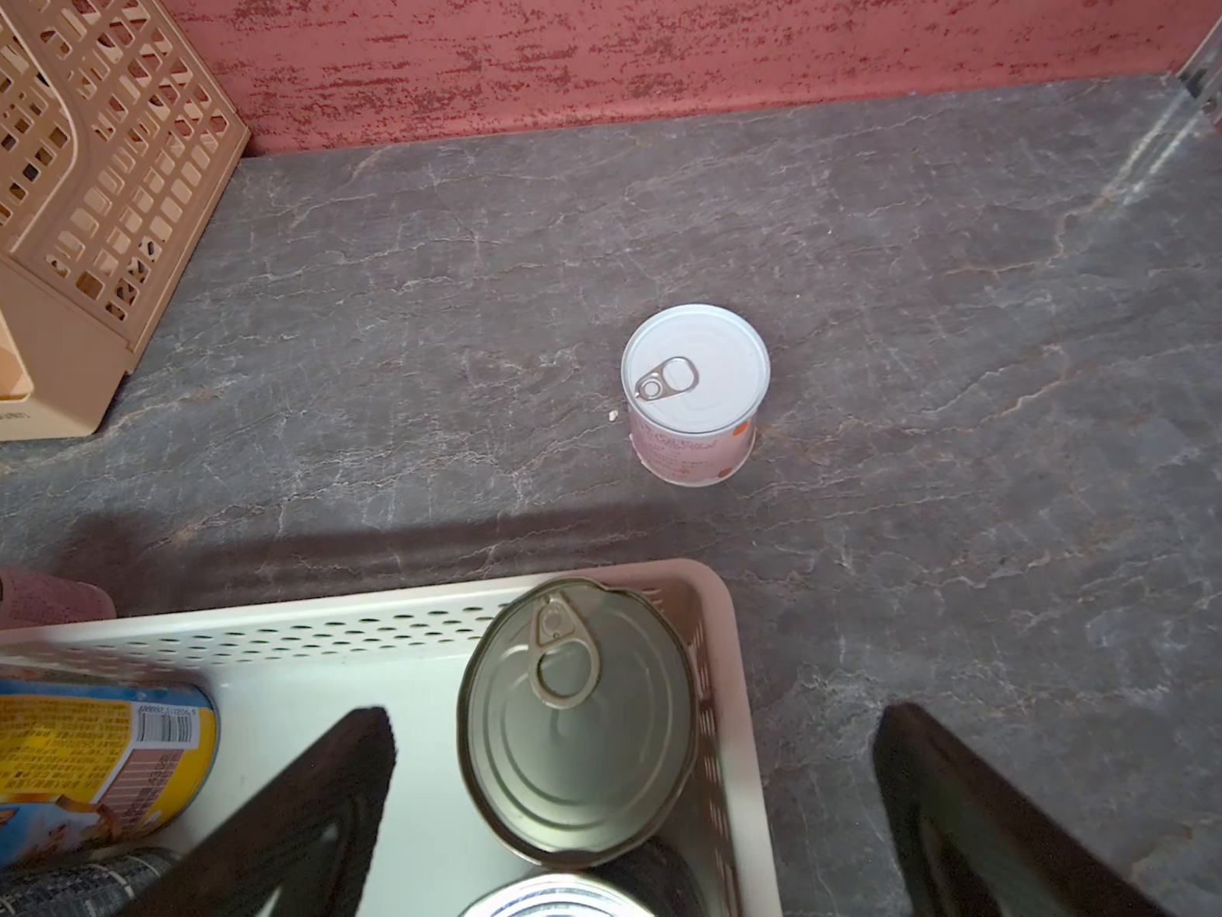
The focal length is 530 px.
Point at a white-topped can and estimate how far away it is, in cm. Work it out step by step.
Position in the image: (693, 369)
Opposite edges: (621, 376), (757, 410)
Size in the image = sqrt((757 - 621)^2 + (410 - 376)^2) = 140 px
True size: about 7.0 cm
Distance = focal length * true size / size in the image = 530 * 7.0 / 140 = 26.5 cm
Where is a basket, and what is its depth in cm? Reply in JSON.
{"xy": [65, 132], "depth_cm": 36.4}
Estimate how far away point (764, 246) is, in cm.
38.4
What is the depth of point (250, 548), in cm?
31.5
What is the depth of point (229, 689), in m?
0.28
